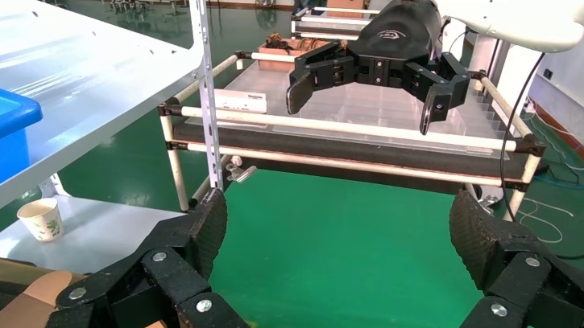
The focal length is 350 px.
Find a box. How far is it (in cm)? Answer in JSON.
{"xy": [8, 111], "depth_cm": 28.4}
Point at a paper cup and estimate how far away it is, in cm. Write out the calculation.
Location: (39, 213)
Opposite edges: (34, 201), (48, 241)
Span in the image = √((48 − 34)² + (241 − 201)²) = 42 px
Physical span ≈ 9.5 cm
Distance from the camera = focal length × physical span / span in the image = 350 × 9.5 / 42 = 79.2 cm
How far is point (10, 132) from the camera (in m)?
0.28
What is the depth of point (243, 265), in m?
0.59
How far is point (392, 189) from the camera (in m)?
0.80
